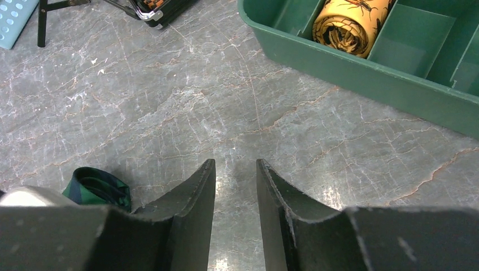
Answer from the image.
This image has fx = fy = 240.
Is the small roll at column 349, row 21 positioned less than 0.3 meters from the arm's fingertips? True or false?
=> true
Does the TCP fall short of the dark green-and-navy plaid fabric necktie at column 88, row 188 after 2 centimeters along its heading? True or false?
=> true
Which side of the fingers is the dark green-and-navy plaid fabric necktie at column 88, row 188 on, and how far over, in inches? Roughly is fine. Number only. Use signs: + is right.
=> -7
